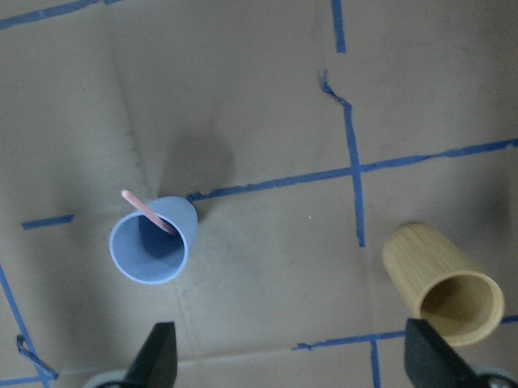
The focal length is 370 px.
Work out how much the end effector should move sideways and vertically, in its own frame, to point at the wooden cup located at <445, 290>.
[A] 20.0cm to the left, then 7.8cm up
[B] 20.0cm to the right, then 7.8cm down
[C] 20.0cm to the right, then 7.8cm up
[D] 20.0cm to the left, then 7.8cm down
[B] 20.0cm to the right, then 7.8cm down
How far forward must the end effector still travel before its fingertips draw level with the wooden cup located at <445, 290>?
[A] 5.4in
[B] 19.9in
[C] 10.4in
[C] 10.4in
